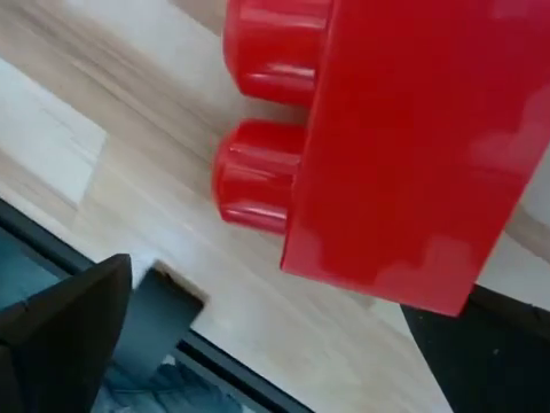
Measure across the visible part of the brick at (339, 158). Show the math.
Physical size ≈ 5.9 cm
Endpoints: (214, 158), (541, 158)
Apparent size = 541 − 214 = 327 px
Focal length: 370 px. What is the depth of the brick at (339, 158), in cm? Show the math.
Depth = focal length × physical size / apparent size = 370 × 5.9 / 327 = 6.7 cm
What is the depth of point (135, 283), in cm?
14.1
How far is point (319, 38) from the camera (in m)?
0.064
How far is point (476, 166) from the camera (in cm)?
6.2
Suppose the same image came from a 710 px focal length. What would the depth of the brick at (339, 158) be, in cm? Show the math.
Depth = focal length × physical size / apparent size = 710 × 5.9 / 327 = 12.8 cm
